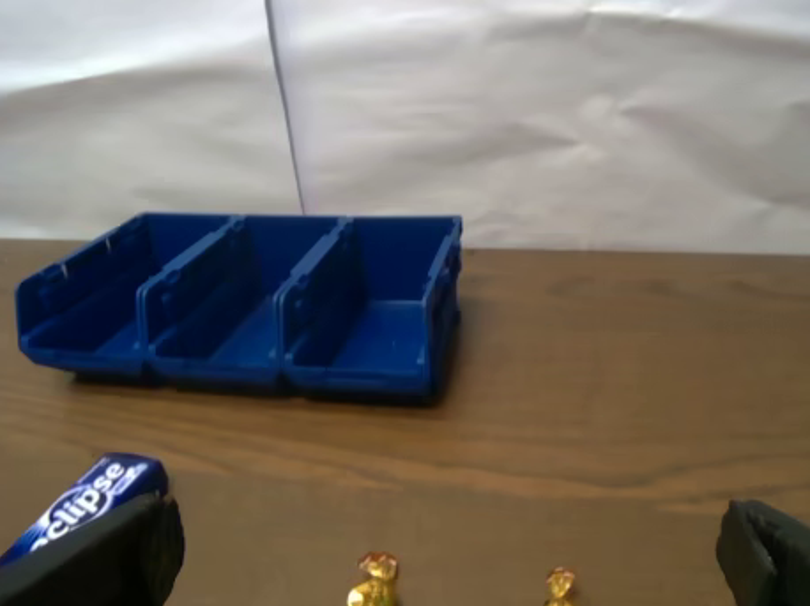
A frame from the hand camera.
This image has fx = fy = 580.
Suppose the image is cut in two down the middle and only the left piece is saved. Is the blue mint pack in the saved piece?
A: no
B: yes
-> B
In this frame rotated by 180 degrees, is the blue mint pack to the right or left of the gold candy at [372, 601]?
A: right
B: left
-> A
